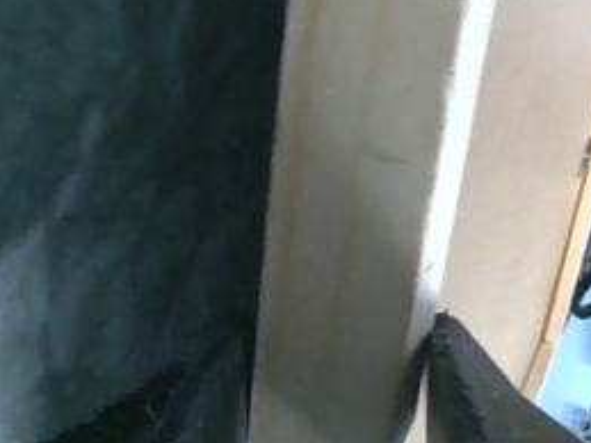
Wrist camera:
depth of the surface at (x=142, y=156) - 17.0 cm.
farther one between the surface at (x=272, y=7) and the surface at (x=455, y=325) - The surface at (x=272, y=7).
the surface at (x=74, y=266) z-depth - 16.5 cm.
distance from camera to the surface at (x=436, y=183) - 11.7 cm.
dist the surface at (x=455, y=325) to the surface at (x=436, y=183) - 2.5 cm.
